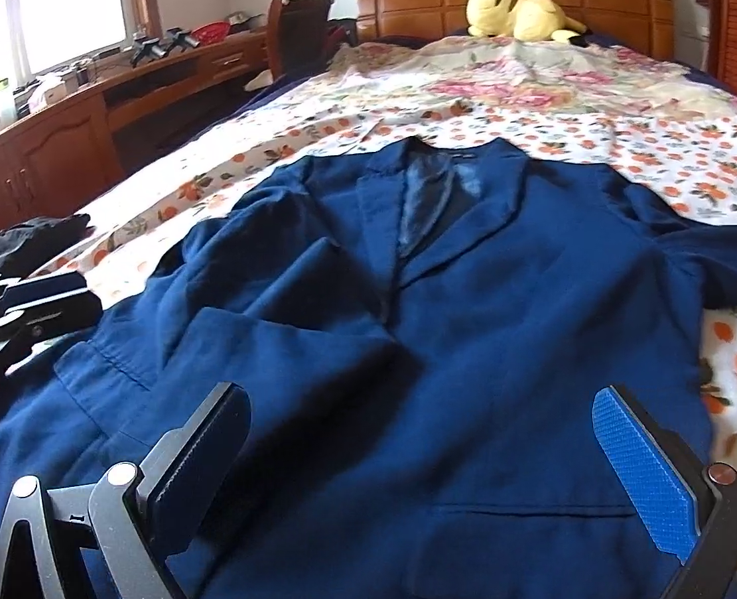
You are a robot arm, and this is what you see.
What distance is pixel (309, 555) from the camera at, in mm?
152 mm

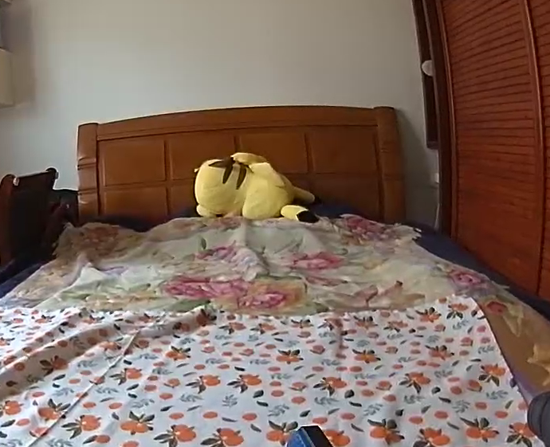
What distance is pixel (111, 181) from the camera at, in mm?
2137 mm

